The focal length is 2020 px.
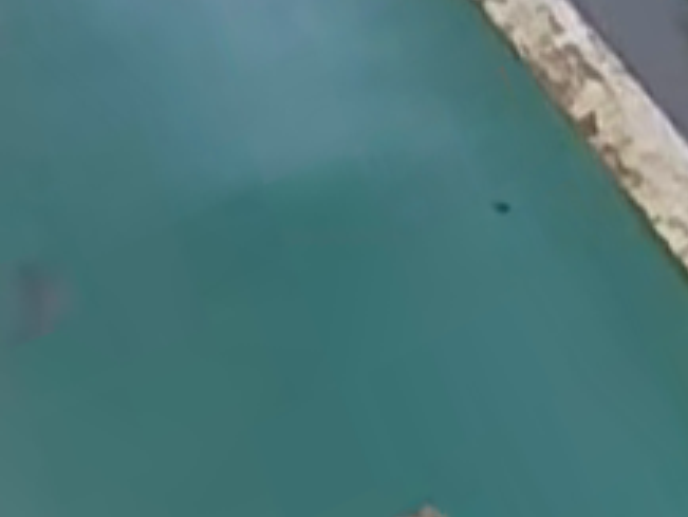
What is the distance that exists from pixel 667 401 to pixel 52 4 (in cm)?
34.8

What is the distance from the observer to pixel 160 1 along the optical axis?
90.6 centimetres

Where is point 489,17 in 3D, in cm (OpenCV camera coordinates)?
(6.2, -10.3, 85.8)

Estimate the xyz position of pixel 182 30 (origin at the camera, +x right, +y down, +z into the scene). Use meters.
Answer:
(-0.072, -0.101, 0.895)

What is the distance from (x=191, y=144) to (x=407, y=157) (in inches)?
3.65

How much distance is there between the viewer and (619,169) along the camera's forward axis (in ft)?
2.628

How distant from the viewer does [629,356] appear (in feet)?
2.385

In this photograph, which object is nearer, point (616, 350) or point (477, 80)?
point (616, 350)

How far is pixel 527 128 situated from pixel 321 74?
0.100 m

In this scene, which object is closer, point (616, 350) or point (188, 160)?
point (616, 350)

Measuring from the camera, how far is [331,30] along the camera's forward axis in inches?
34.82

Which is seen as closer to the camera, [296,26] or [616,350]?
[616,350]

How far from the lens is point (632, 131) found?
812 mm

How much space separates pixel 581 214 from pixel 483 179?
0.045 m

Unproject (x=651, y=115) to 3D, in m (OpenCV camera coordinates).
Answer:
(0.126, -0.058, 0.820)

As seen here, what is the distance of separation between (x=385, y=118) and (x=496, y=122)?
0.048 m

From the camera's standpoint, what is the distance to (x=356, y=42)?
874 millimetres

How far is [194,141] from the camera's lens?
0.850 m

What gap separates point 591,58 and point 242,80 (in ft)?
0.495

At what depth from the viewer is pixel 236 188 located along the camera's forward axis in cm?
82.3

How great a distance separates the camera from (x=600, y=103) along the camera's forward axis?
0.823 metres
